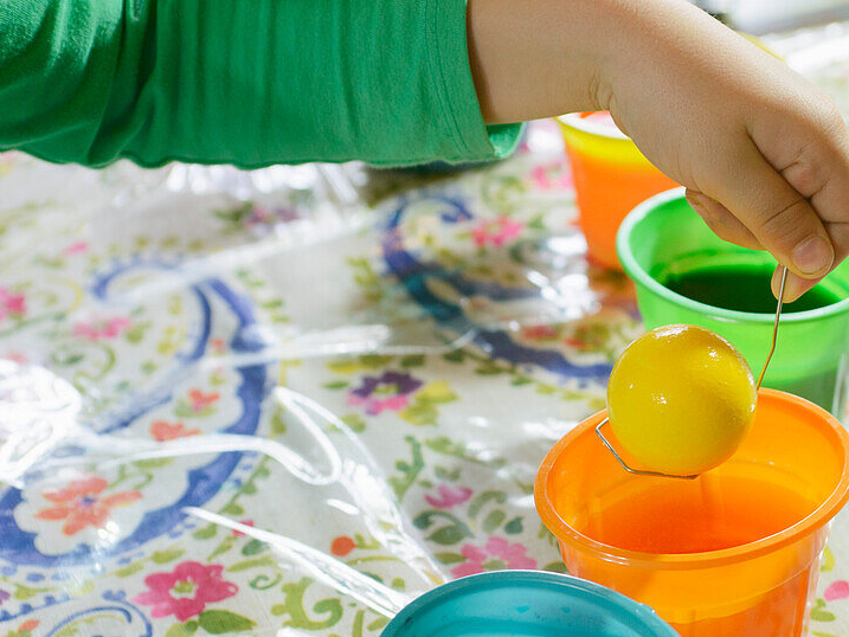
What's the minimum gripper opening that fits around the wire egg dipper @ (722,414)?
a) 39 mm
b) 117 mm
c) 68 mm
a
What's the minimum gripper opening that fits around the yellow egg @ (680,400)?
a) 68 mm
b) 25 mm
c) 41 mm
c
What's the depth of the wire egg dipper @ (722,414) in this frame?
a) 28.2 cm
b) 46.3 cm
b
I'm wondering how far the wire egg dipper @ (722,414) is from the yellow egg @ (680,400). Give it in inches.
0.5 in.
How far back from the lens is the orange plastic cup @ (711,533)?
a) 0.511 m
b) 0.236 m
a
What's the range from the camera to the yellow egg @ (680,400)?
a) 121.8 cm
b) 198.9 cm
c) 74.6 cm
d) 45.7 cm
d
